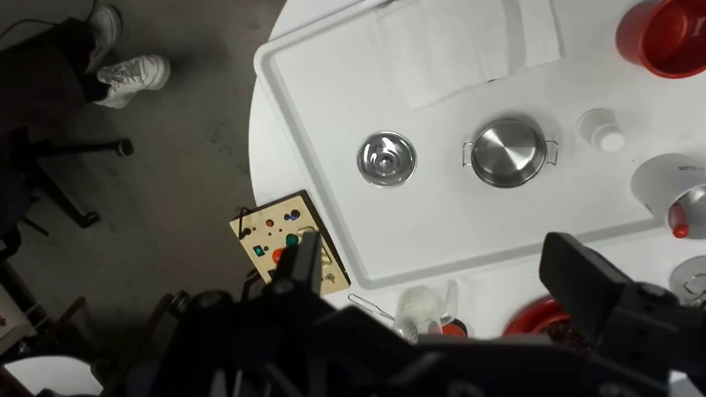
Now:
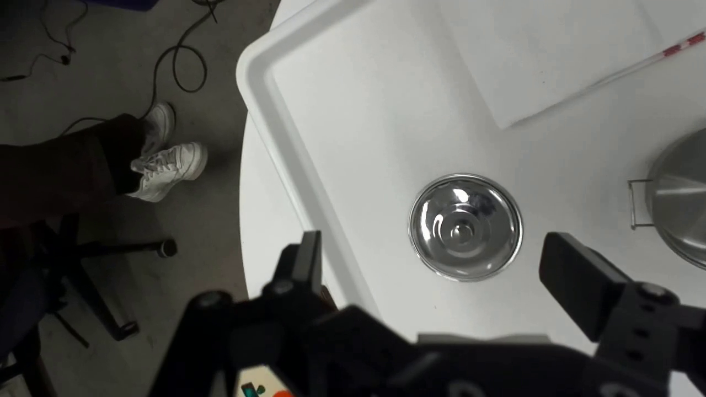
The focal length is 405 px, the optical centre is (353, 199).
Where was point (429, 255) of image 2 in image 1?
[365, 171]
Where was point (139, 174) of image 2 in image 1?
[107, 85]
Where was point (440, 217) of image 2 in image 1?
[375, 155]
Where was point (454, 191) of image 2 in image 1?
[384, 140]
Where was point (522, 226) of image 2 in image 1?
[416, 158]
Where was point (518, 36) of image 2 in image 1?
[420, 64]
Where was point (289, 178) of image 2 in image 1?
[286, 127]
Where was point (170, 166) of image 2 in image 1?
[135, 78]
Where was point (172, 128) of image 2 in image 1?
[119, 33]
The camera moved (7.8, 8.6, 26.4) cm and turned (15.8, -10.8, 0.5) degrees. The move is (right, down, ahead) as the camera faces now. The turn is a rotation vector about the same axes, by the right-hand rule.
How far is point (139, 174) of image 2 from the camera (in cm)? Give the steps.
Same point in image 1: (107, 85)
Lens distortion: small
Corrected for the turn = (107, 85) rotated by (-15.8, 10.8, -0.5) degrees = (208, 206)
Disparity in x = 208 - 139 = 69 px
Pixels from centre = 208 - 353 = -145 px
Depth = (focal length · move right - pixels from centre · move ahead) / disparity = (405 · 7.8 - (-145) · 26.4) / 69 = (3159 - (-3828)) / 69 = 6987 / 69 = 101.3 cm
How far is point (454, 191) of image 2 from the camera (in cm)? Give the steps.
Same point in image 1: (384, 140)
Lens distortion: small
Corrected for the turn = (384, 140) rotated by (-15.8, 10.8, -0.5) degrees = (463, 252)
Disparity in y = 252 - 191 = 61 px
Pixels from centre = 252 - 199 = 53 px
Depth = (focal length · move down - pixels from centre · move ahead) / disparity = (405 · 8.6 - 53 · 26.4) / 61 = (3483 - 1399.2) / 61 = 2083.8 / 61 = 34.2 cm
